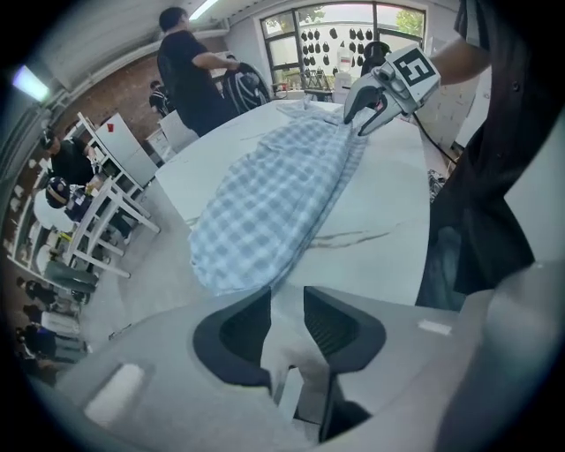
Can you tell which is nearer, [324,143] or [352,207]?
[352,207]

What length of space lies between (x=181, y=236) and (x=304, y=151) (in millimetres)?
1440

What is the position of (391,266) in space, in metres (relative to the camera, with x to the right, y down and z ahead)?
(0.119, 0.050, 0.122)

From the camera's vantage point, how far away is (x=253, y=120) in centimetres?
42.5

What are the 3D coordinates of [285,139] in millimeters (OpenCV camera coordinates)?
(1, -161, 239)

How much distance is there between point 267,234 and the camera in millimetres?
158

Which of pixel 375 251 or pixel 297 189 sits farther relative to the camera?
pixel 297 189

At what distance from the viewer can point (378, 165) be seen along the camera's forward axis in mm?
210

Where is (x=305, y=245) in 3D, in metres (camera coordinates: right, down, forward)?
(0.024, 0.028, 0.150)

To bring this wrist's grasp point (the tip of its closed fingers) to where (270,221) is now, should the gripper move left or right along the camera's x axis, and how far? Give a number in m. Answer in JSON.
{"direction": "left", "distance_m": 0.026}

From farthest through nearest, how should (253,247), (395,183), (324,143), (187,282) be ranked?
1. (187,282)
2. (324,143)
3. (395,183)
4. (253,247)

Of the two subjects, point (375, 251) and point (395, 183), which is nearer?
point (375, 251)

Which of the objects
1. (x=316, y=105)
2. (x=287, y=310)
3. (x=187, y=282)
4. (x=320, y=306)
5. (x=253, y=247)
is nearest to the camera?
(x=320, y=306)

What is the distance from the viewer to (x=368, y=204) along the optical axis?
16.8 centimetres

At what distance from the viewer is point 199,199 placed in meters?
0.219

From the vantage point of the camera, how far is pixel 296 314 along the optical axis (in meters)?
0.116

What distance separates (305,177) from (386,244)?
143mm

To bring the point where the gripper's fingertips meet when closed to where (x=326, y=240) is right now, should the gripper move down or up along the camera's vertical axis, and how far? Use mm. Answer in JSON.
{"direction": "up", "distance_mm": 31}

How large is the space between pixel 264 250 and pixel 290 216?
0.052 m

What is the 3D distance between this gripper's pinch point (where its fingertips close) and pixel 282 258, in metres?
0.034

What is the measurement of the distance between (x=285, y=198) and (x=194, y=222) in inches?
5.91

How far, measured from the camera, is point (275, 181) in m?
0.200

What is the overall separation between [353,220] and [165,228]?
71.69 inches

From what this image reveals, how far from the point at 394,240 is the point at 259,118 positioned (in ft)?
1.807

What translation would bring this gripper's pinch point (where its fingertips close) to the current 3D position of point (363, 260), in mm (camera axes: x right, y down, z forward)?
(77, -10, 21)

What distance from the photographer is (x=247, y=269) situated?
0.139m

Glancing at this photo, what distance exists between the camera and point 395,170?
0.199 m
